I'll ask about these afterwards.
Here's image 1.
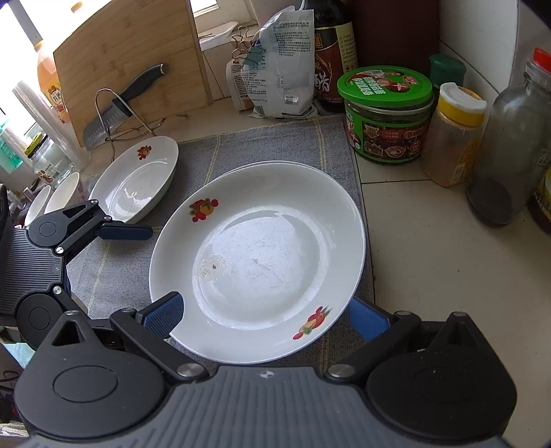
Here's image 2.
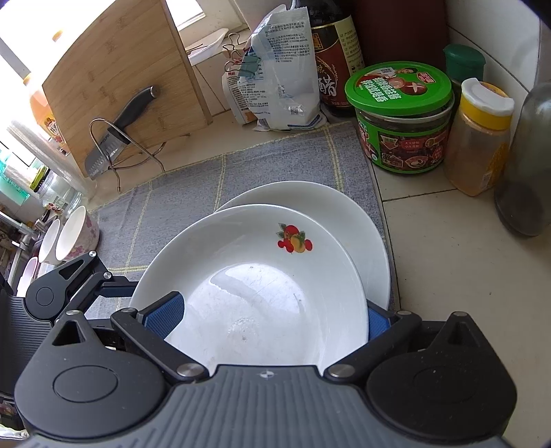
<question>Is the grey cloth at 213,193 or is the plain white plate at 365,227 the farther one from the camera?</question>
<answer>The grey cloth</answer>
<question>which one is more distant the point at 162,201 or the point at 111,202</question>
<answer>The point at 111,202</answer>
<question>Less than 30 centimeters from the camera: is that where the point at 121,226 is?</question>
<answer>Nope</answer>
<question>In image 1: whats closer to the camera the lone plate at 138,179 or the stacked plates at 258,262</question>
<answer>The stacked plates</answer>
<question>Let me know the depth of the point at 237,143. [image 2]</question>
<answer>35 centimeters</answer>
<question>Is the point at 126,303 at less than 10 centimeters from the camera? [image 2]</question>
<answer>Nope</answer>
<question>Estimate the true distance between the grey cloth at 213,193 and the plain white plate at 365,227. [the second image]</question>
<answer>21 centimeters</answer>
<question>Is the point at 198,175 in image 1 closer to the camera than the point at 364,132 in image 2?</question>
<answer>Nope</answer>
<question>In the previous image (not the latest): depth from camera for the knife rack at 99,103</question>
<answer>36 centimeters</answer>
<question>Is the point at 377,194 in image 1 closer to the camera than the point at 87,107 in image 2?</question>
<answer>Yep</answer>
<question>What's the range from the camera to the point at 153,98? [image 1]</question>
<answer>33 centimeters</answer>
